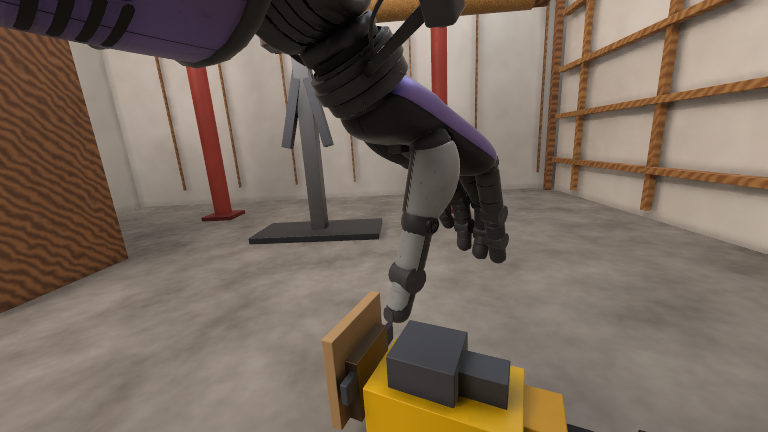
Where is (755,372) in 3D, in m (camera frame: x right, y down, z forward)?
(0.740, 0.312, 0.596)

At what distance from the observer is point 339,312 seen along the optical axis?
0.900m

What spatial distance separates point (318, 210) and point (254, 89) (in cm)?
173.0

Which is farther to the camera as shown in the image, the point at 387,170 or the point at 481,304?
the point at 387,170

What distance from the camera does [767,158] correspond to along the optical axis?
1.105 metres

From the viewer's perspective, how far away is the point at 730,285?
920 mm

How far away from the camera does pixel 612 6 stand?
1852 mm

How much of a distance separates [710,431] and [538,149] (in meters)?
2.528

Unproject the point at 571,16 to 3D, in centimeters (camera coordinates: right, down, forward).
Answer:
(143.2, -152.3, 228.5)

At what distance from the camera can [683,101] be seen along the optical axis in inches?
55.88

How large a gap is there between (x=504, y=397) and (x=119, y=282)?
148.0cm

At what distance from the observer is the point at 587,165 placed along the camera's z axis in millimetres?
2066

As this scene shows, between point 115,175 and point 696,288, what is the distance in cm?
397.1

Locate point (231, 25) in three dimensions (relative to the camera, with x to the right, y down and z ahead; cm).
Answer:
(-8.0, -10.0, 15.7)

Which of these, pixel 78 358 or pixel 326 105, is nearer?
pixel 326 105

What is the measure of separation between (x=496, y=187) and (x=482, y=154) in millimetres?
62

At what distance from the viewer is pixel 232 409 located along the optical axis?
583mm

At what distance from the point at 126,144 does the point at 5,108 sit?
2.194 metres

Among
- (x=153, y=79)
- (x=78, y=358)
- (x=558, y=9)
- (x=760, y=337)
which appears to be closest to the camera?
(x=760, y=337)

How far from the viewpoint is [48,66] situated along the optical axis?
1190 millimetres

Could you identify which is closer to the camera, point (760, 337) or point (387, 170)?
point (760, 337)

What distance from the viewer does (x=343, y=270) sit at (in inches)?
47.29

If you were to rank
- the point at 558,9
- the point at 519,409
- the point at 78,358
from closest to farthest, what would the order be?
1. the point at 519,409
2. the point at 78,358
3. the point at 558,9
